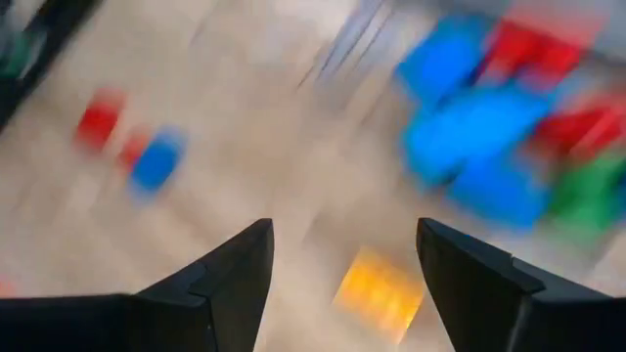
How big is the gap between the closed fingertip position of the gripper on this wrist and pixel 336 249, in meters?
0.202

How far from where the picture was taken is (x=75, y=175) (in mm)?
407

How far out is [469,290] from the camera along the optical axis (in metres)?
0.076

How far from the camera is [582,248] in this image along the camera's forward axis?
0.256m

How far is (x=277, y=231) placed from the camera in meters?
0.324

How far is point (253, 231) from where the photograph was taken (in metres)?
0.095

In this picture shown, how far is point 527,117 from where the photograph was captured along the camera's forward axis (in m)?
0.249

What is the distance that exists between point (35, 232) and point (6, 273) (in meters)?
0.062

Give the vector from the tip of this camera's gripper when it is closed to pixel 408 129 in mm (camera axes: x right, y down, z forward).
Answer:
(68, -60, 170)

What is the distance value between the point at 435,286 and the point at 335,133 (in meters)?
0.250

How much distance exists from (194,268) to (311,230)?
0.248m

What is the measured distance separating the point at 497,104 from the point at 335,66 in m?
0.165

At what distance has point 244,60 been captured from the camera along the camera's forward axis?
0.378 meters

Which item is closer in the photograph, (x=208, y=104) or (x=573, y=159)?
(x=573, y=159)

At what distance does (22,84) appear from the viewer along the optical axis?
1.496 ft

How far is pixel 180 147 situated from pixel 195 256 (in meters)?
0.129

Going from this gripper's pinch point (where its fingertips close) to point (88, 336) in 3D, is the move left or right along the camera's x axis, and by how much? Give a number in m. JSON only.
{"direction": "left", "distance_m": 0.037}

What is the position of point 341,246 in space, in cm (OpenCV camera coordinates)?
(2.2, 6.7, 30.4)

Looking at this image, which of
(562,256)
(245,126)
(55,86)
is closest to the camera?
(562,256)

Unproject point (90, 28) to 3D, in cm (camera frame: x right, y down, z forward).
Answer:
(-33.4, -21.6, 46.0)

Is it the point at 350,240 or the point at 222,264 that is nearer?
the point at 222,264

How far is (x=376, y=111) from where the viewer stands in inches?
12.72

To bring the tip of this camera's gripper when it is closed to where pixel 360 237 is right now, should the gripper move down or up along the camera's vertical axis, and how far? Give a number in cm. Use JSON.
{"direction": "down", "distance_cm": 3.8}

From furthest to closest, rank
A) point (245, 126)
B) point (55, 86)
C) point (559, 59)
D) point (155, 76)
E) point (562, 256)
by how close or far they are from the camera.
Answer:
point (55, 86)
point (155, 76)
point (245, 126)
point (562, 256)
point (559, 59)

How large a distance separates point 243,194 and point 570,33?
1.041 feet

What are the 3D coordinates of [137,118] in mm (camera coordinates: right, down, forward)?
(-230, -74, 401)

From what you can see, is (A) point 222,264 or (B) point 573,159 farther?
(B) point 573,159
